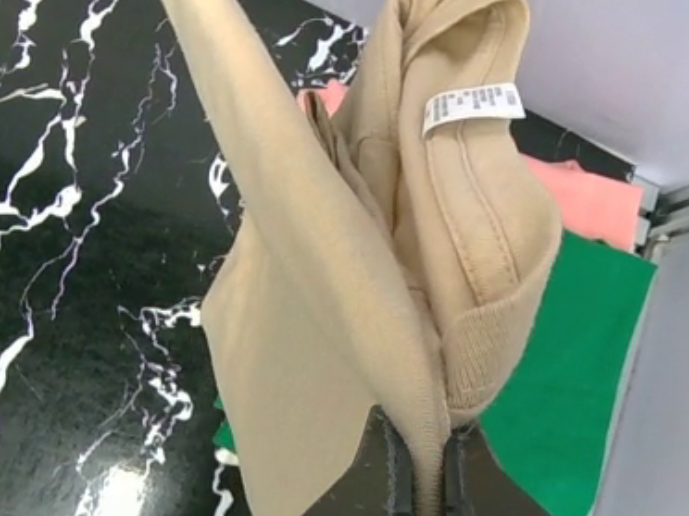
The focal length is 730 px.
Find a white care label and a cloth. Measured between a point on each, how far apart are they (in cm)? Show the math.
White care label: at (495, 100), depth ~ 14.8 cm
Cloth: at (380, 280), depth ~ 13.7 cm
Gap in the image plane ~ 4.4 cm
Depth gap = 14.8 - 13.7 = 1.1 cm
Straight-line distance = sqrt(gap in the image plane**2 + depth gap**2) = sqrt(4.4**2 + 1.1**2) = 4.5 cm
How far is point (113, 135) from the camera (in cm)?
43.5
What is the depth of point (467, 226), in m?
0.14
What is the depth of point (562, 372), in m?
0.44
